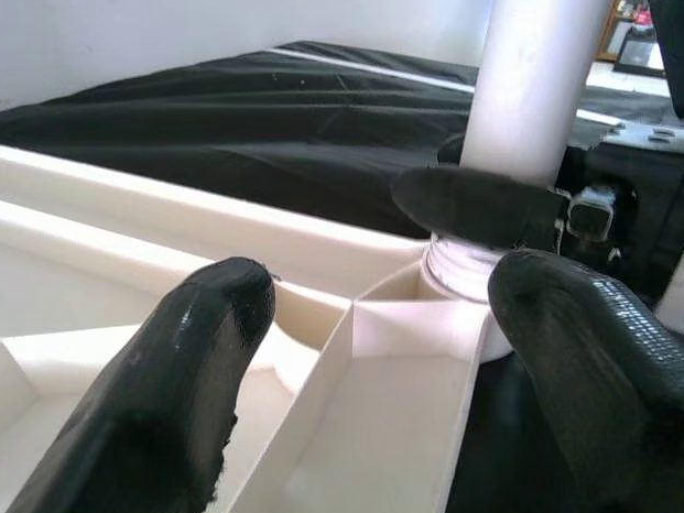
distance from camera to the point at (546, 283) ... 8 cm
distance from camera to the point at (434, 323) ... 19 cm
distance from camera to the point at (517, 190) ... 15 cm
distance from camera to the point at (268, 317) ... 10 cm
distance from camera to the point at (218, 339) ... 7 cm
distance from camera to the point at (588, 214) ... 14 cm
